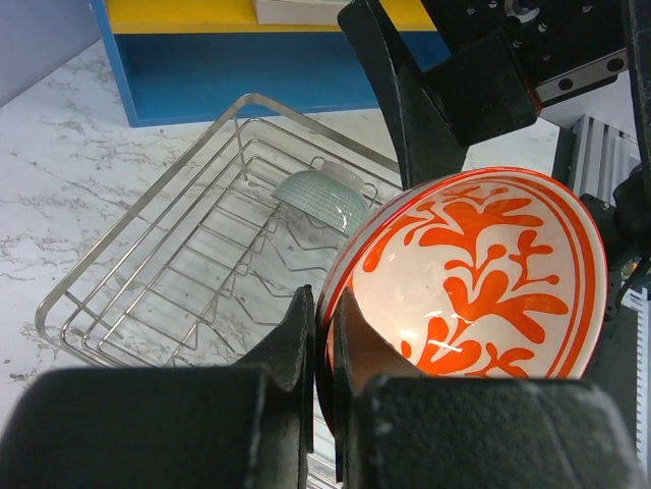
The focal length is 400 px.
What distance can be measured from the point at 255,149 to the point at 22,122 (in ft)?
0.929

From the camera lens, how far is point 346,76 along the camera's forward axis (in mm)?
627

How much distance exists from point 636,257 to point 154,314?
60.1 centimetres

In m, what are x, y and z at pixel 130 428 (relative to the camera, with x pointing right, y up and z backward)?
(-0.016, -0.015, -0.032)

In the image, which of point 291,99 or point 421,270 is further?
point 291,99

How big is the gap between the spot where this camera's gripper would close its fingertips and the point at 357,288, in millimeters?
15

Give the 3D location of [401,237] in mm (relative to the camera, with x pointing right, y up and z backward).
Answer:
(28, 3, -159)

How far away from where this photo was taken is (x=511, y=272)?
6.60 inches

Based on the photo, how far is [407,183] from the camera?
18.5 cm

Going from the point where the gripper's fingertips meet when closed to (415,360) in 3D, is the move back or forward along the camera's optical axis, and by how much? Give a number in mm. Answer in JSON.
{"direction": "forward", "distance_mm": 28}

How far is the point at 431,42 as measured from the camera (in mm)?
699

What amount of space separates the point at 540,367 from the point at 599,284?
4.2 cm

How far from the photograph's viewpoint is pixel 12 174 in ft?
1.475

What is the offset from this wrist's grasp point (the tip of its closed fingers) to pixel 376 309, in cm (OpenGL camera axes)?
(2.1, -0.8, -1.7)

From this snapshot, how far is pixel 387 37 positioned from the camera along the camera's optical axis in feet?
0.617

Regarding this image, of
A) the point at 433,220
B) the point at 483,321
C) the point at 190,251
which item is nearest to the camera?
the point at 433,220

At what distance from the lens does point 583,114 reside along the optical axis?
736 mm

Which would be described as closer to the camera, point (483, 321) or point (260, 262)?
point (483, 321)

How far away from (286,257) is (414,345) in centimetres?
30.7

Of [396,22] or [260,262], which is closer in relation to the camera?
[260,262]

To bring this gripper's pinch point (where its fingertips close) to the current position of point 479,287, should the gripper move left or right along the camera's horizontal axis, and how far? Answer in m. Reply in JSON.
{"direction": "right", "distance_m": 0.067}

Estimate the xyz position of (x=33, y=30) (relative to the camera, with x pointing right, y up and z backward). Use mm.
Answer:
(-371, 268, -491)

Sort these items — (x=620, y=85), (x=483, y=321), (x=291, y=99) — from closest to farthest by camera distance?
(x=483, y=321), (x=291, y=99), (x=620, y=85)

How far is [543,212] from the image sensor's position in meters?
0.145

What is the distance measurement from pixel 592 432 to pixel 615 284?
2.059 feet

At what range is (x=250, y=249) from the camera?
18.31 inches

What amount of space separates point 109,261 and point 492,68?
0.406 meters
